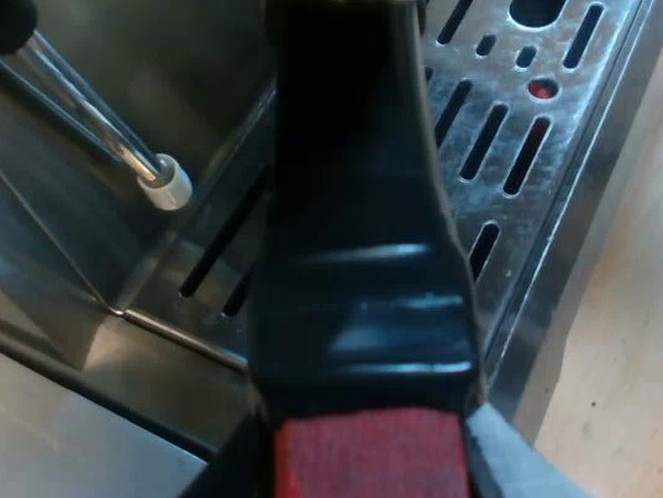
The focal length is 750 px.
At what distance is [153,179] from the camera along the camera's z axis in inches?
8.80

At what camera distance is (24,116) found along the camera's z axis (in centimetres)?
18.6

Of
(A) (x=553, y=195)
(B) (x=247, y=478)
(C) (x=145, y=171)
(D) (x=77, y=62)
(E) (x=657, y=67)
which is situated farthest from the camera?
(E) (x=657, y=67)

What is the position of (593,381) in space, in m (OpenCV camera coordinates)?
(0.096, 0.049, 0.276)

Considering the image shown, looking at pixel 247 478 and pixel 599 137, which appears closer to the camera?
pixel 247 478

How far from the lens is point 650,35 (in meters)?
0.29

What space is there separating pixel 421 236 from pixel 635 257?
237 millimetres

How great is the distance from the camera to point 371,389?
0.09 metres

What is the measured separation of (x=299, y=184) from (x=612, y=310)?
8.93 inches

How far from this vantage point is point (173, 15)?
0.736 ft

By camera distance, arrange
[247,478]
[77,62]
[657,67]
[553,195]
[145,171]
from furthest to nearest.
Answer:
[657,67], [553,195], [145,171], [77,62], [247,478]

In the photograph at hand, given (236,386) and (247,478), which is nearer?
(247,478)

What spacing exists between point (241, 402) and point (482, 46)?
6.57 inches

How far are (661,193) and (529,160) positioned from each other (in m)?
0.09

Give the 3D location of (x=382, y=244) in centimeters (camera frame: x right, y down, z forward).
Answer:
(0.6, -0.1, 9.1)

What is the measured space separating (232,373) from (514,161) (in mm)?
121

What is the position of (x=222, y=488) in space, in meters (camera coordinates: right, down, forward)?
(-0.012, 0.027, 0.083)

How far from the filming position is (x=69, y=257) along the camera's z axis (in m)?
0.22

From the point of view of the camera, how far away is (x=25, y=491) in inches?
8.47

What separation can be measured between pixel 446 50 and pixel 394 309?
224 millimetres

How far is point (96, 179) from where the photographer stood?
0.715ft

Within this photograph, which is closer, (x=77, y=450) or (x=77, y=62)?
(x=77, y=62)

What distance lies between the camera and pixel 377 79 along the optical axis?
0.336 ft
